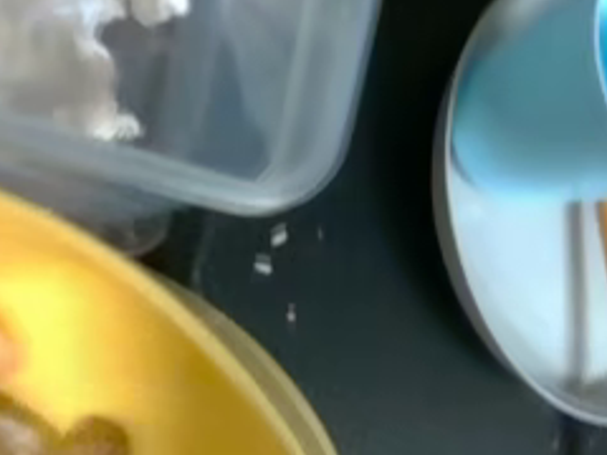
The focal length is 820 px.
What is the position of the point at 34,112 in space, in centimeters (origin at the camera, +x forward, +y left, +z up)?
(18.2, 5.6, 2.4)

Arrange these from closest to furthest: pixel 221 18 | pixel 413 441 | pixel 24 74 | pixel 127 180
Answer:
pixel 127 180 → pixel 24 74 → pixel 221 18 → pixel 413 441

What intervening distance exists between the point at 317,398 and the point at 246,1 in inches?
4.91

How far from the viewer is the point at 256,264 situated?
0.266m

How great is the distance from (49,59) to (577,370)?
237 millimetres

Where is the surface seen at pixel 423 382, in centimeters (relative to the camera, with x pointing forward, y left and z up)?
(29.3, -4.4, -5.7)

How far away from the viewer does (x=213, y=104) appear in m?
0.234

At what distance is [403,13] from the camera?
311 mm

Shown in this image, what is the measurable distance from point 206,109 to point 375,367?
10.6cm

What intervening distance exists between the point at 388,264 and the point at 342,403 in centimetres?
5.3

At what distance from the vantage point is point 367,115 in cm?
29.7

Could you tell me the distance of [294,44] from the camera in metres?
0.177

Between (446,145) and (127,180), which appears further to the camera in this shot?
(446,145)

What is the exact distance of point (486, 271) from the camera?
0.309 meters

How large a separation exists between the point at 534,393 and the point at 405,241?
0.084 m

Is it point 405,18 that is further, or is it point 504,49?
point 405,18

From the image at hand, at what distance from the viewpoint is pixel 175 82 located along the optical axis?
252 millimetres

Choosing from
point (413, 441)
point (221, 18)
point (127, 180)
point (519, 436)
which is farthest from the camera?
point (519, 436)

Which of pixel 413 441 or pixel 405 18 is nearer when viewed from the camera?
pixel 413 441

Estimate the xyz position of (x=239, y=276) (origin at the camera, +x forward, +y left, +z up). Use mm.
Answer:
(262, 20, -16)

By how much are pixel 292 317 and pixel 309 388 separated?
0.024m

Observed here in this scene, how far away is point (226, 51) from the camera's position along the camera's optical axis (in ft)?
0.791

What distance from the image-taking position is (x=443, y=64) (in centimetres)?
31.8
